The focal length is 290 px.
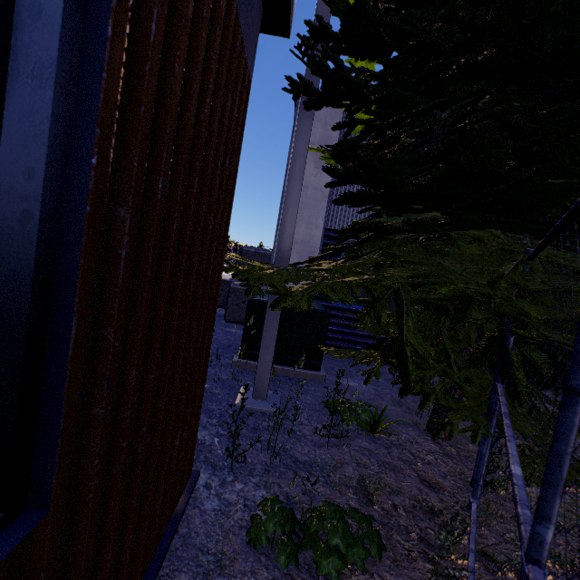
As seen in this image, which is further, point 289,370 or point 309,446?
point 289,370

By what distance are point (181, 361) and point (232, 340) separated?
4.69 meters

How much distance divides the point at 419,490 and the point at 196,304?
2.58 m

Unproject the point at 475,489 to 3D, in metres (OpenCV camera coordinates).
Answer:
(1.56, 1.68, 2.44)

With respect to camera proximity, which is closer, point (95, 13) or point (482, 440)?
point (95, 13)

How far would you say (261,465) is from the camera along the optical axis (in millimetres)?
2570

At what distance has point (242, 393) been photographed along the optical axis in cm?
229

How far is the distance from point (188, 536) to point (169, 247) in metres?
1.87

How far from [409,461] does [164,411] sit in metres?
2.63

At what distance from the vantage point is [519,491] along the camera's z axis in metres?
1.00

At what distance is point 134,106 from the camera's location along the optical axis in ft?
2.52

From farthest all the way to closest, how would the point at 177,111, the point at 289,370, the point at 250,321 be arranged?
the point at 289,370, the point at 250,321, the point at 177,111

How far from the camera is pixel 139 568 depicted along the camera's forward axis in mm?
1409

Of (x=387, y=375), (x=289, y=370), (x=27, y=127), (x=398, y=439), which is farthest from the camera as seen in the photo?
(x=387, y=375)

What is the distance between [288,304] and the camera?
2541 mm

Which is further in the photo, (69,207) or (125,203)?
(125,203)

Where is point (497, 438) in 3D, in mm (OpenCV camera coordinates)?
(1831, 1304, 2553)

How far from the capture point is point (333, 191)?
20.2 feet

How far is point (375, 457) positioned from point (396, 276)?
1986 mm

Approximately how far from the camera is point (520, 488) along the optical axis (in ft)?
3.36

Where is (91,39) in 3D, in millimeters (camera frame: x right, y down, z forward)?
(-431, -546, 631)

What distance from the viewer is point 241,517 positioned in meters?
2.04

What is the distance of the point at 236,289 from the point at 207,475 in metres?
5.03
